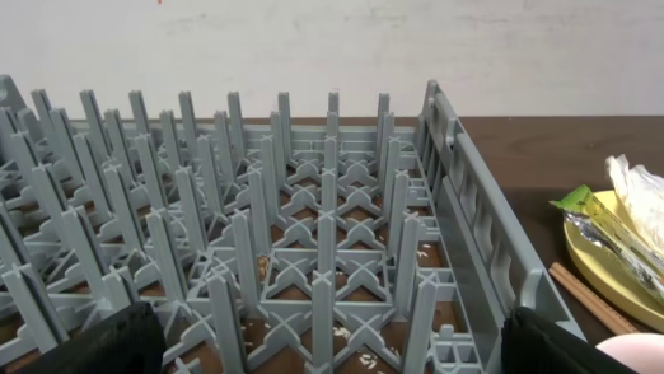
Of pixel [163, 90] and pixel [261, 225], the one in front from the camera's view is pixel [261, 225].
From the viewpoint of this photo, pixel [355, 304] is 0.29m away.
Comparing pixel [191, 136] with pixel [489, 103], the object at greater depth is pixel [489, 103].
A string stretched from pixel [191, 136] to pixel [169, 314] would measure 0.22m.
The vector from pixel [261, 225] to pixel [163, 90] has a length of 0.36m.
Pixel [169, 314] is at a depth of 0.29m.
